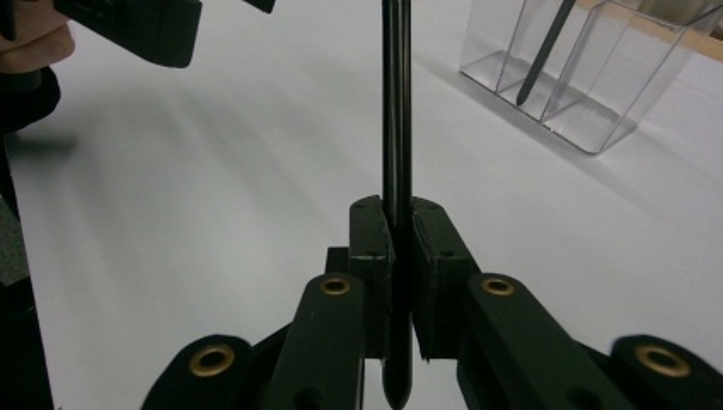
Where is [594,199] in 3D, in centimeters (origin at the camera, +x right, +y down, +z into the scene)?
(14.0, -0.3, 22.1)

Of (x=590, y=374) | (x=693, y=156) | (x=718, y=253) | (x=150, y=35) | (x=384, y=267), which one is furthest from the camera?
(x=693, y=156)

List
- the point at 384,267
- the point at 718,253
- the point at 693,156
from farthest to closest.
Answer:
the point at 693,156 → the point at 718,253 → the point at 384,267

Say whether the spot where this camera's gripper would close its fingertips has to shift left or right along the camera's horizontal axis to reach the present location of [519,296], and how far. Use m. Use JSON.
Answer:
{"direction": "right", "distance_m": 0.019}

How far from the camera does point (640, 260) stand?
0.640 ft

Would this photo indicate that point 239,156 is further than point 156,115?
No

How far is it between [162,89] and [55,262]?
15.3 centimetres

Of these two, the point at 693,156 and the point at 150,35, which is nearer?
the point at 150,35

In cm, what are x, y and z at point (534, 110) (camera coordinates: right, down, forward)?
(12.3, -6.7, 26.1)

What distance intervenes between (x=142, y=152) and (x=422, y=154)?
185 millimetres

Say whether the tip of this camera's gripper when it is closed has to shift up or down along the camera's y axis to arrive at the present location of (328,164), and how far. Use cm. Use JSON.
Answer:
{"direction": "up", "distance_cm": 3.2}

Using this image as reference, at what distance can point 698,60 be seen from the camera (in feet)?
1.04

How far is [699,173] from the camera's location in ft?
0.77

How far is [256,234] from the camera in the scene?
20.4 cm

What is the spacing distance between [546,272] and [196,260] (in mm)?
182

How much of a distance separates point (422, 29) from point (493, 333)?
1.144 ft

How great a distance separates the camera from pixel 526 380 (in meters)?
0.05

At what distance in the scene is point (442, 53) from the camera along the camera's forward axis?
1.063 ft

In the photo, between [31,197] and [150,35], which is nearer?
[150,35]

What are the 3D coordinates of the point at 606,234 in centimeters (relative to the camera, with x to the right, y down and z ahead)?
(13.7, 1.7, 20.5)

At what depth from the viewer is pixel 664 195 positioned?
0.731ft

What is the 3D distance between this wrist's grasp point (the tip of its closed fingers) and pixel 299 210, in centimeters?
11.2

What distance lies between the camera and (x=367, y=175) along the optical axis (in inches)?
9.17

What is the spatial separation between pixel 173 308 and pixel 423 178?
0.508 feet

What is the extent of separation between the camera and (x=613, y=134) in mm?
227

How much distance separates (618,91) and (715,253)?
0.332 feet

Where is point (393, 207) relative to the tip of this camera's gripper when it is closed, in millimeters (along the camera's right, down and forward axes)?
(-2, -6, -28)
